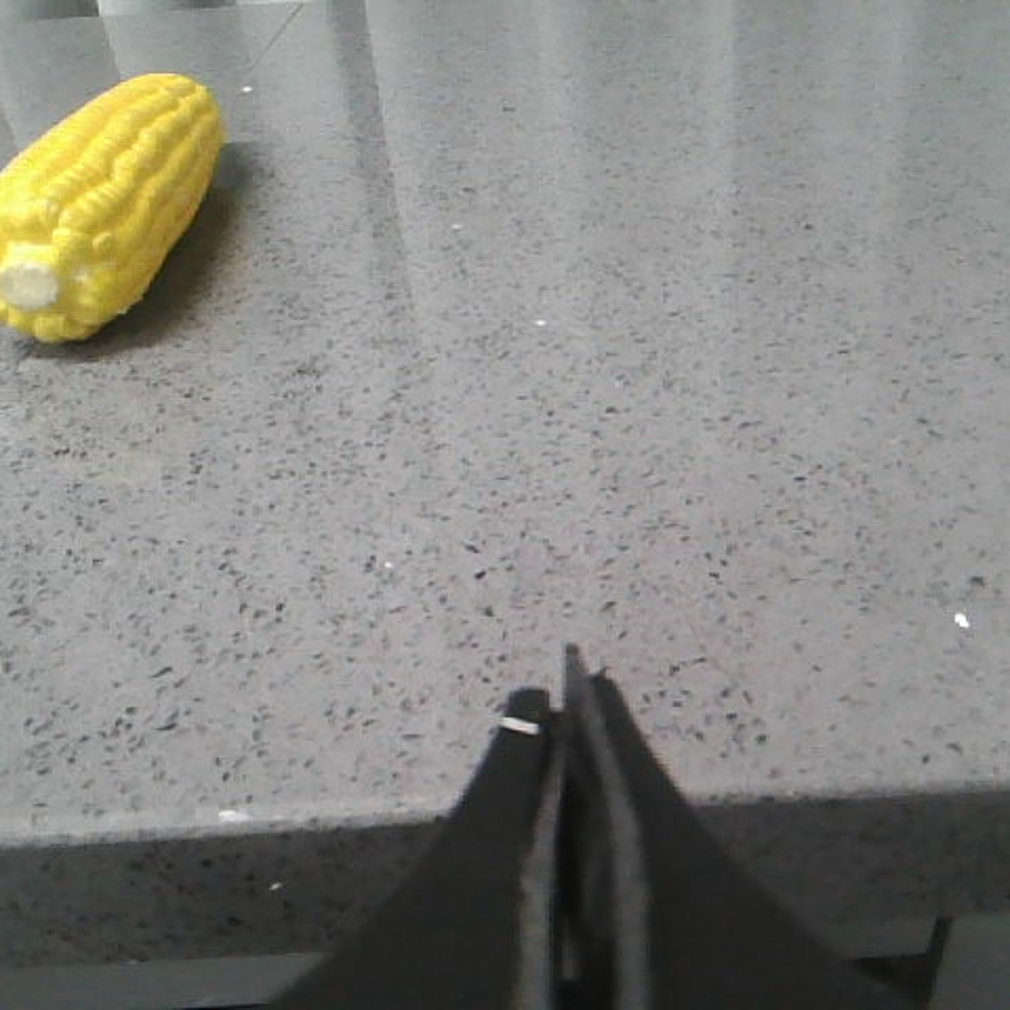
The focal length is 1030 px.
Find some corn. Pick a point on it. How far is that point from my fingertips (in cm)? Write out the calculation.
Where the fingertips would meet: at (575, 764), depth: about 11.7 cm
Corn: at (62, 240), depth: about 27.7 cm
Forward = object depth - fingertip depth = 27.7 - 11.7 = 16.0 cm
Right of the fingertips: about -13.2 cm
Down from the fingertips: about -9.5 cm
Straight-line distance = sqrt(forward^2 + right^2 + down^2) = sqrt(16.0^2 + (-13.2)^2 + (-9.5)^2) = 22.8 cm
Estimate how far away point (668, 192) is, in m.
0.372
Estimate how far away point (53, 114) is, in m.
0.500
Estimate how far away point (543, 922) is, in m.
0.070
